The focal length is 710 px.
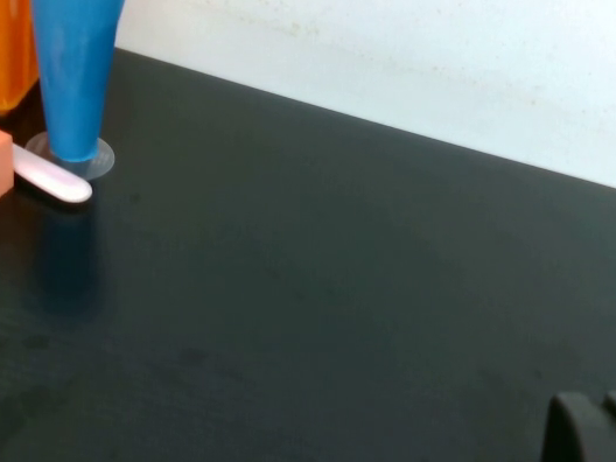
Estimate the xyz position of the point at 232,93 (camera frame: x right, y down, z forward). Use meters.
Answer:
(-0.060, -0.109, 0.569)

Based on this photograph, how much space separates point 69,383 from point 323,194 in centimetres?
22.9

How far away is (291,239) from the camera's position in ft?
1.499

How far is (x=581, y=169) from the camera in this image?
614 mm

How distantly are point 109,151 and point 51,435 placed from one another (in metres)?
0.217

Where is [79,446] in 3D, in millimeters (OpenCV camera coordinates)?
(-102, 96, 316)

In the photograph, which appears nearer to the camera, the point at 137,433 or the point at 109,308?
the point at 137,433

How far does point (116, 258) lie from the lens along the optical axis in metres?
0.405

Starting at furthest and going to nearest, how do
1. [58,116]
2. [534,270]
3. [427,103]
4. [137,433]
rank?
[427,103] > [534,270] > [58,116] > [137,433]

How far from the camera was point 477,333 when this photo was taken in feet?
1.430

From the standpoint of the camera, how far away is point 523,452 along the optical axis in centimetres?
37.7

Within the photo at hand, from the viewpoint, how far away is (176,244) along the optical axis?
42.6 centimetres

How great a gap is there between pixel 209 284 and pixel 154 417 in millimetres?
95

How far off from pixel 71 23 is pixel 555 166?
0.413m

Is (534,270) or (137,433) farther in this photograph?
(534,270)

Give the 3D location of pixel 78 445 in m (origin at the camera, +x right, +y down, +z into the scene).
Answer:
(-0.102, 0.096, 0.316)

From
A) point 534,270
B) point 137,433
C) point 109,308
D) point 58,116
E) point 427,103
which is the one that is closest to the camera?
point 137,433

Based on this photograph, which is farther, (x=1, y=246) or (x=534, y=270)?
(x=534, y=270)

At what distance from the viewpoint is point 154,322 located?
37.8 centimetres

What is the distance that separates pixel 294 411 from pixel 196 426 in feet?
0.167

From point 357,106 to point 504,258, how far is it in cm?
18.7

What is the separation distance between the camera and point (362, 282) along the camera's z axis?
17.44 inches

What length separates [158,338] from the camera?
37.0cm
